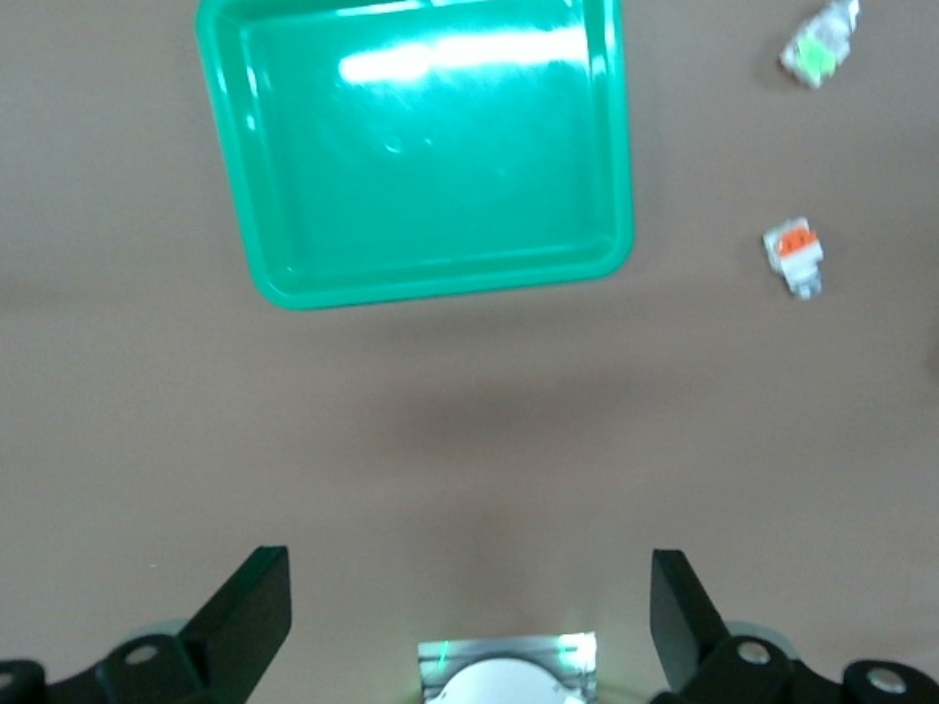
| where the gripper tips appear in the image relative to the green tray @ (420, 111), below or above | Below. |
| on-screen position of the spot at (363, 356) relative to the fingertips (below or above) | Above. |
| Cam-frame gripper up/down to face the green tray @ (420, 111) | Up. |
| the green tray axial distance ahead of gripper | 375 millimetres. |
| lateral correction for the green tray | Left 68 millimetres. |
